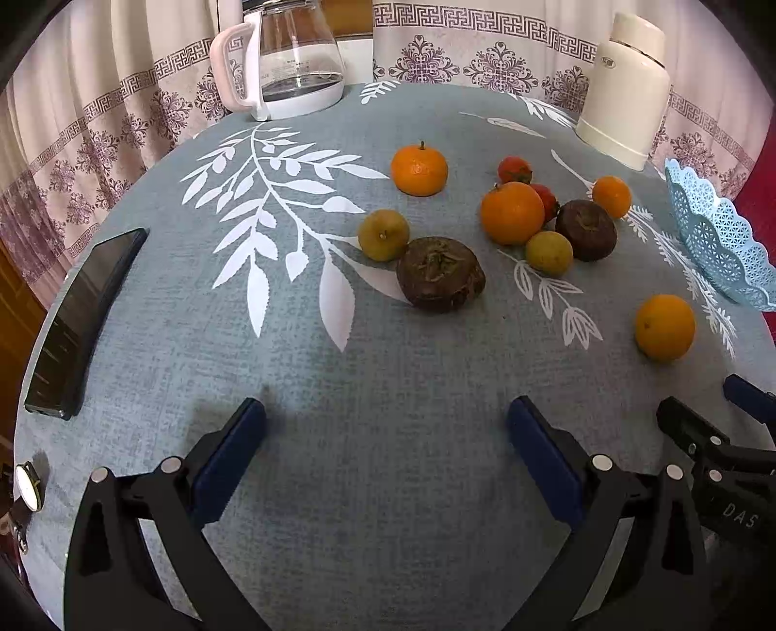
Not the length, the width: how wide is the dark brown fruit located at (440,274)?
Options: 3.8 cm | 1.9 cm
3.8 cm
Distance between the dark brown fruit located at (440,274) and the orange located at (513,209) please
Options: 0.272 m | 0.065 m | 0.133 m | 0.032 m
0.065 m
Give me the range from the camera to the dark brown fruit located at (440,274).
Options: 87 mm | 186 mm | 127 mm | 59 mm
127 mm
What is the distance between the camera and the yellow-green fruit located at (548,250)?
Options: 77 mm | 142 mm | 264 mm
142 mm
